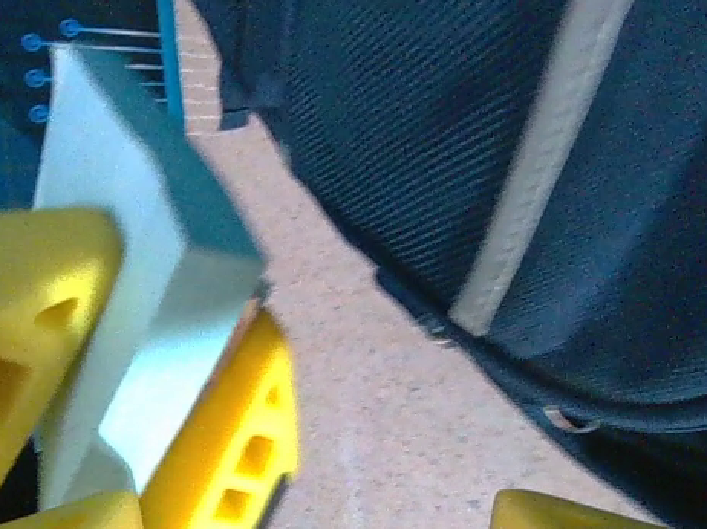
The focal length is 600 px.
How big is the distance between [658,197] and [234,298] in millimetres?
69

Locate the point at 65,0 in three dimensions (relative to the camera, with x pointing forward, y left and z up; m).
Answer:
(0.629, 0.308, 0.282)

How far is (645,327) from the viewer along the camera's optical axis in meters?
0.11

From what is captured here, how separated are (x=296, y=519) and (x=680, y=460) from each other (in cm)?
36.5

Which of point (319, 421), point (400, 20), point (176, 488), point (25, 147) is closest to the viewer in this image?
point (176, 488)

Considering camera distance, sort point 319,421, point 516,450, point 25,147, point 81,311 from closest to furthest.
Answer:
point 81,311
point 516,450
point 319,421
point 25,147

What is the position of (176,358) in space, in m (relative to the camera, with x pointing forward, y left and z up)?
(0.087, 0.026, -0.014)

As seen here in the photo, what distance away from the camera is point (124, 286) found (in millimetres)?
87

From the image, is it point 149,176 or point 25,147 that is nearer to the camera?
point 149,176

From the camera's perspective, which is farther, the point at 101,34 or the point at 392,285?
the point at 101,34

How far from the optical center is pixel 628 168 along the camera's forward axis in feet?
0.34

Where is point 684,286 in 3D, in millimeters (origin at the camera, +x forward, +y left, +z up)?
(99, -52, -4)

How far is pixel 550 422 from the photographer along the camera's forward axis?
0.15 metres

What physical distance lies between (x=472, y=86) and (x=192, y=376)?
8.2 cm

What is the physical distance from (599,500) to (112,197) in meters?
0.19

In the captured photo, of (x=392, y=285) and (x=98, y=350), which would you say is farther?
(x=392, y=285)

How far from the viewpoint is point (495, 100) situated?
0.406 feet

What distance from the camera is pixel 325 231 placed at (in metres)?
0.36

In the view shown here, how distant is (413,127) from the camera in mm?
144

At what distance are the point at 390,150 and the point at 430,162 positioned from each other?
14 mm

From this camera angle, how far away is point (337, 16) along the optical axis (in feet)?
0.53

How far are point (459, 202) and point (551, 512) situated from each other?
0.244 ft

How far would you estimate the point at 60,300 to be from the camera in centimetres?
8.3
